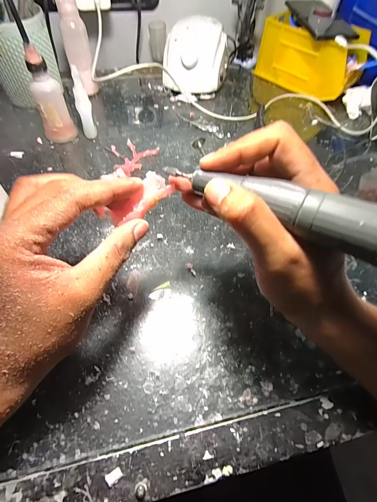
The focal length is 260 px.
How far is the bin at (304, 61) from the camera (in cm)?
47.7
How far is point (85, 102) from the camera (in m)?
0.35
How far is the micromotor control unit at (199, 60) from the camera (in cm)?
46.0
